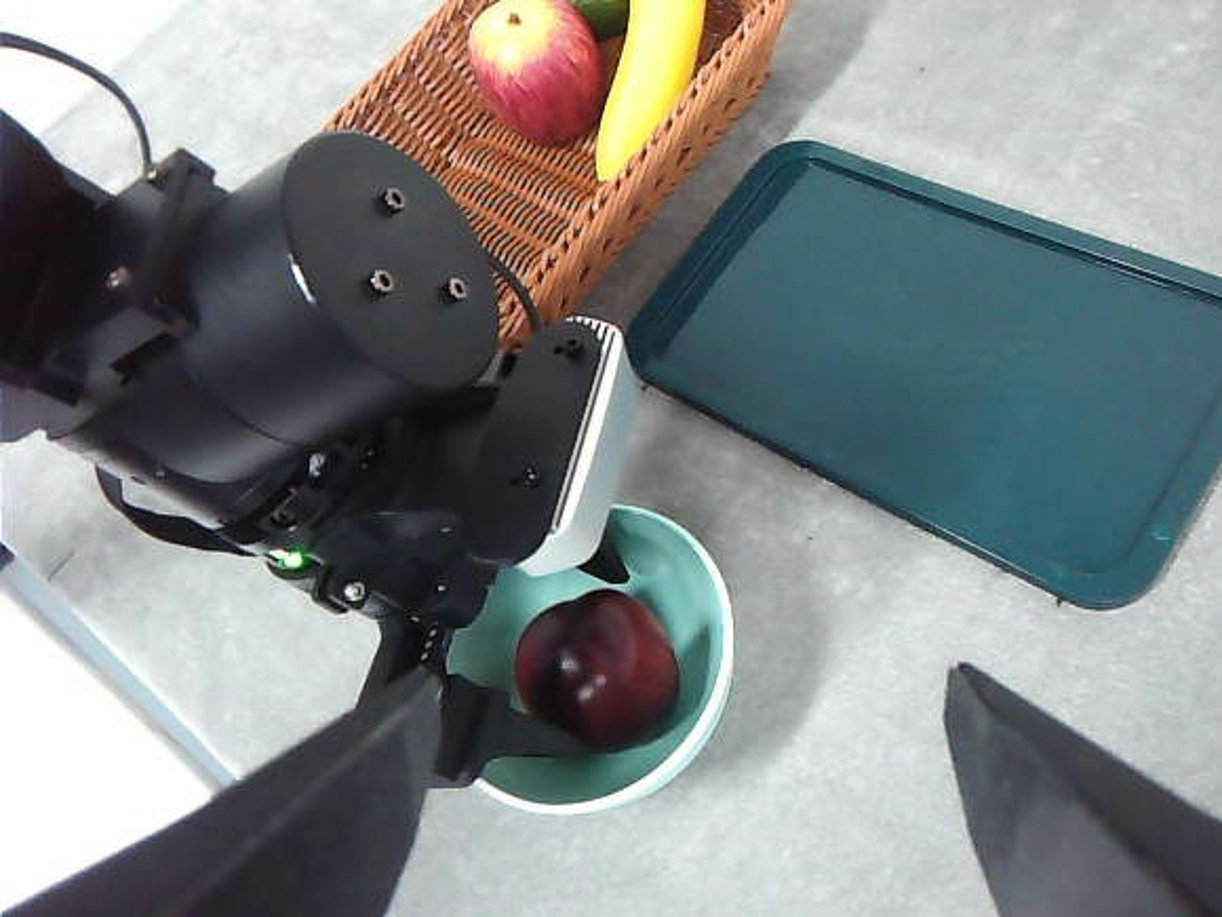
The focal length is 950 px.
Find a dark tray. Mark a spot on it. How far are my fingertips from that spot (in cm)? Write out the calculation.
Where the fingertips would meet: pixel (698, 697), depth ≈ 12.3 cm
Dark tray: pixel (959, 355), depth ≈ 43.5 cm
Forward = object depth − fingertip depth = 43.5 − 12.3 = 31.2 cm
Right of the fingertips ≈ 12.2 cm
Down from the fingertips ≈ -8.2 cm
Total distance = √(forward² + right² + down²) = √(31.2² + 12.2² + (-8.2)²) = 34.5 cm
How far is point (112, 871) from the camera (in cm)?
7.7
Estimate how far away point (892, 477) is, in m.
0.414
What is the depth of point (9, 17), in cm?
68.9
